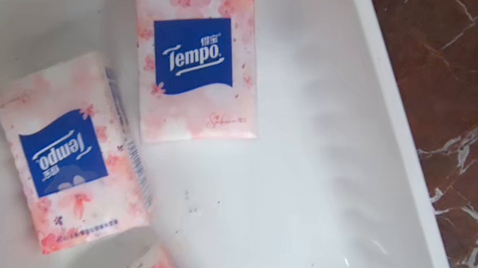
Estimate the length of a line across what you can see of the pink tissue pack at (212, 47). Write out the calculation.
Real size ≈ 4.9 cm
Edges: (139, 50), (254, 46)
Apparent size = √((254 − 139)² + (50 − 46)²) = 115 px
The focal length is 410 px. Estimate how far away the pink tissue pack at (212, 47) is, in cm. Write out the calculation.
Depth = focal length × real size / apparent size = 410 × 4.9 / 115 = 17.5 cm
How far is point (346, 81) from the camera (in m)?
0.163
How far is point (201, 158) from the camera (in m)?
0.205
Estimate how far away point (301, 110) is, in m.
0.202
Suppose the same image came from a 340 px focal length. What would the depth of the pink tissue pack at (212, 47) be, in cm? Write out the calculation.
Depth = focal length × real size / apparent size = 340 × 4.9 / 115 = 14.5 cm
